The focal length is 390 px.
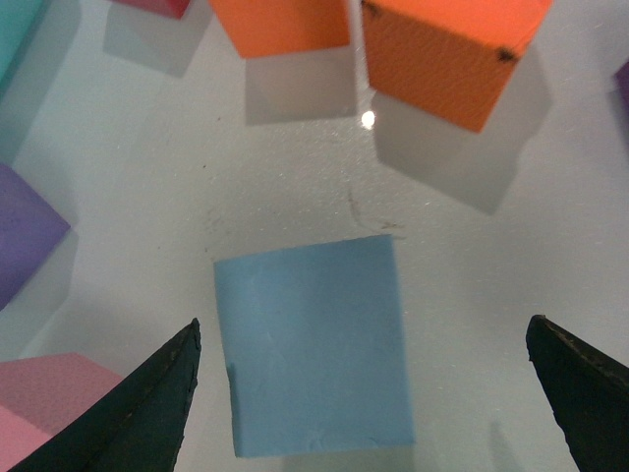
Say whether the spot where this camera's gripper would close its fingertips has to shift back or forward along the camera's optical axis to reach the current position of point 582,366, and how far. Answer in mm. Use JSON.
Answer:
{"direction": "back", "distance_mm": 21}

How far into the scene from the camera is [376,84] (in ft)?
0.629

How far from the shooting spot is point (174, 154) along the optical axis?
0.708 feet

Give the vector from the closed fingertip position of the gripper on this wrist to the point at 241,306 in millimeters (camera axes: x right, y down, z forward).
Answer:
(-31, -2, 23)

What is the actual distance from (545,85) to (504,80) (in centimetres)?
6.3

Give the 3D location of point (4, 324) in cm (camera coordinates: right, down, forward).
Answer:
(-17.2, 4.6, 21.5)

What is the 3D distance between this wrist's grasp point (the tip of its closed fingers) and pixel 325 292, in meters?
0.021

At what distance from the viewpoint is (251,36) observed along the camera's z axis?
0.650ft

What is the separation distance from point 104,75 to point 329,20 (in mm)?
143

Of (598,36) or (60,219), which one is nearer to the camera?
(598,36)

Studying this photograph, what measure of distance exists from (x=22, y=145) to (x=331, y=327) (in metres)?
0.234

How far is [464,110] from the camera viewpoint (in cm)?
17.2

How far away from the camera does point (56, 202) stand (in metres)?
0.224

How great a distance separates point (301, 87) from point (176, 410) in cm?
17.3

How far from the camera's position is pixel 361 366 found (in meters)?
0.114

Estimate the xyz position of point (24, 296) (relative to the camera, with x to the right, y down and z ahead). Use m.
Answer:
(-0.162, 0.031, 0.216)

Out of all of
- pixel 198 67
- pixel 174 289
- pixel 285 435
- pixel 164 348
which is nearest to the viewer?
pixel 164 348

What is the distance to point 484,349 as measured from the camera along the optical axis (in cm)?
17.0

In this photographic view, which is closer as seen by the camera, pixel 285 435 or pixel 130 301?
pixel 285 435

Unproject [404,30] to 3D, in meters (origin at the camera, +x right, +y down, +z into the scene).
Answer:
(0.033, -0.078, 0.145)

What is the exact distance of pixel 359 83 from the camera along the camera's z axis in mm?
203

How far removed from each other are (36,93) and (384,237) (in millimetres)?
245

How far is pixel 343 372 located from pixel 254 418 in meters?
0.031

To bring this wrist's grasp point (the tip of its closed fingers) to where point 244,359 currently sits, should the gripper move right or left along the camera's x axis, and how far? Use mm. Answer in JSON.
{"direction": "left", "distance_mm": 30}

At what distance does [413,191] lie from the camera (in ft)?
0.617

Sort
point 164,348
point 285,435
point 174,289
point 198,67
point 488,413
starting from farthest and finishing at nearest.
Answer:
point 198,67 > point 174,289 > point 488,413 > point 285,435 > point 164,348
